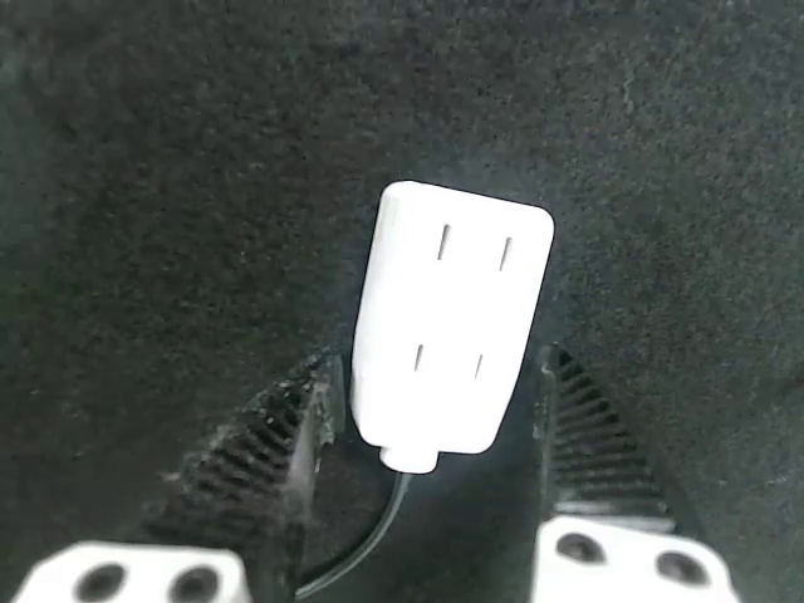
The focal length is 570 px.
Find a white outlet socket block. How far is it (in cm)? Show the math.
Pixel: (446, 314)
Endpoints: (412, 473), (471, 194)
Size in pixels = sqrt((471 - 412)^2 + (473 - 194)^2) = 285 px
Physical size: about 5.5 cm
Depth = focal length * physical size / size in pixels = 570 * 5.5 / 285 = 11.0 cm
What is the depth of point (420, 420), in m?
0.107
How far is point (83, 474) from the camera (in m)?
0.121
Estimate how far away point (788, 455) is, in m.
0.141
